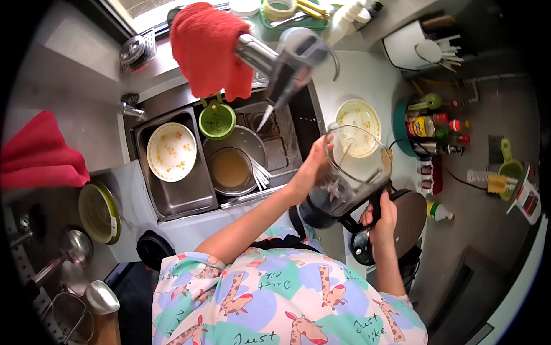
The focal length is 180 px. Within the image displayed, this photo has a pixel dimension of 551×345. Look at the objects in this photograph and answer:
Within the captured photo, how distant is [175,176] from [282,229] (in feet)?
1.365

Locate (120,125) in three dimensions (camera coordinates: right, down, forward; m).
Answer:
(-0.556, -0.167, 0.458)

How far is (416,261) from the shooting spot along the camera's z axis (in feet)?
2.366

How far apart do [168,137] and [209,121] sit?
0.542 ft

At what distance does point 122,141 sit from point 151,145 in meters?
0.118

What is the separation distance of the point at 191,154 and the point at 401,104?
2.721 ft

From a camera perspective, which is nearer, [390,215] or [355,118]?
[390,215]

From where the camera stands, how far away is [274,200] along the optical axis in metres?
0.348

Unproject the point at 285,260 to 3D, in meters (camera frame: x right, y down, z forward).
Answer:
(0.017, 0.158, 0.300)

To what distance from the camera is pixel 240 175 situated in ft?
2.183

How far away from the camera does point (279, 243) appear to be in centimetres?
42.2

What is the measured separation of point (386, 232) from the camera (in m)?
0.296

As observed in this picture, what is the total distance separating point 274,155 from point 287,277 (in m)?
0.575

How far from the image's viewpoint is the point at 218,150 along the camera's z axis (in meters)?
0.654

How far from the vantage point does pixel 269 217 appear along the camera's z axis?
0.350 meters

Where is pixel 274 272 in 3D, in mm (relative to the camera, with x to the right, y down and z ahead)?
(-2, 161, 263)

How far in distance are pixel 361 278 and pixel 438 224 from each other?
1211mm

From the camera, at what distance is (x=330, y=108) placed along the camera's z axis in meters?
0.598

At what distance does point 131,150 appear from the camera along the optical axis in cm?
48.0
